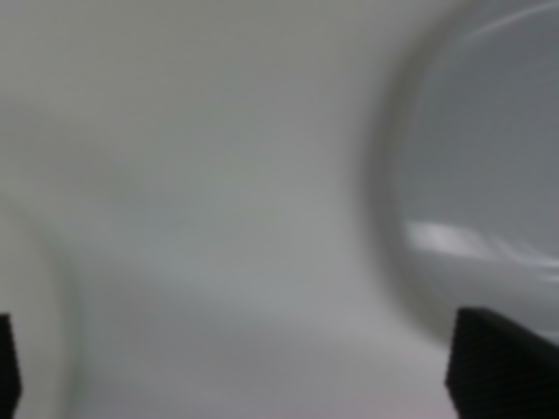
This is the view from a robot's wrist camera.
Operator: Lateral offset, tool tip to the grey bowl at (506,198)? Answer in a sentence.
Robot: I need to move sideways to line up with the grey bowl at (506,198), and the move is 13.6 cm right.
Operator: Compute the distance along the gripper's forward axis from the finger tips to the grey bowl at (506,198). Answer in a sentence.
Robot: The approach depth from the fingertips to the grey bowl at (506,198) is about 14.7 cm.
